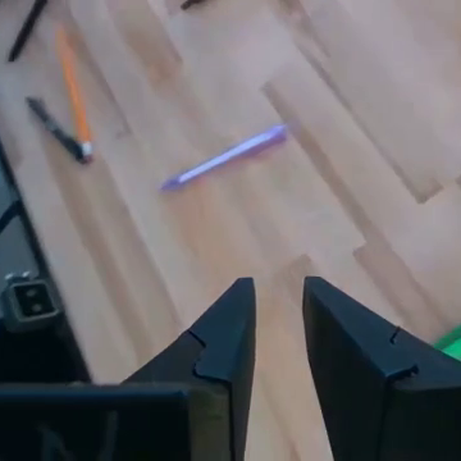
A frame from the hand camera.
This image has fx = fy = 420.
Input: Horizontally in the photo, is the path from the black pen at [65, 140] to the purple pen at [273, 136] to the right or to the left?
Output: Right.
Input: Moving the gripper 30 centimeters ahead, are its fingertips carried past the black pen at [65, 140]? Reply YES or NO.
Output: NO.
